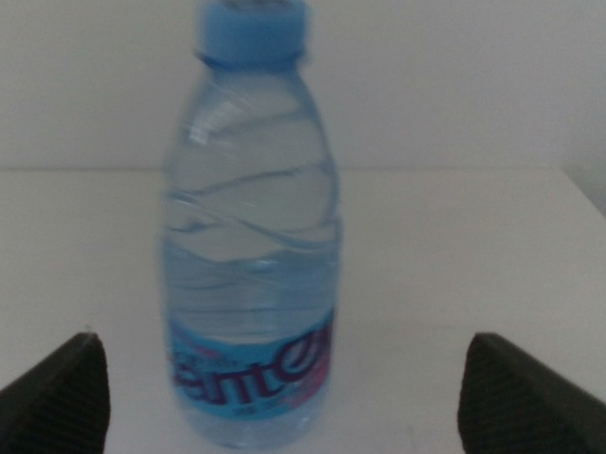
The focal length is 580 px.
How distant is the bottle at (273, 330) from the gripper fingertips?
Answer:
approx 8.0 cm
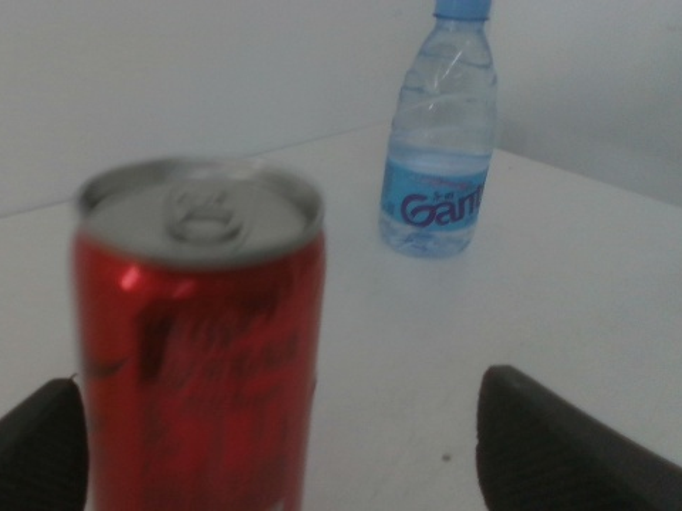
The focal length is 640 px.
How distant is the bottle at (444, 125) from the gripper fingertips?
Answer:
approx 30.3 cm
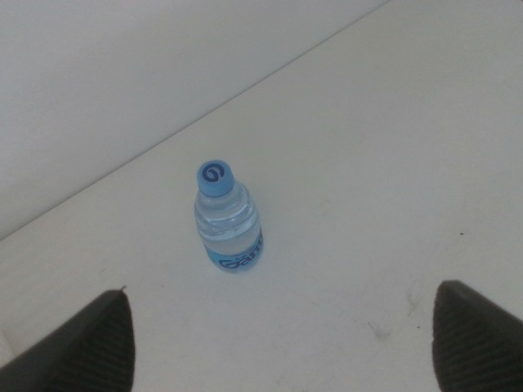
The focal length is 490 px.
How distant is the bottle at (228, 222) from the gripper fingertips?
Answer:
approx 35.4 cm
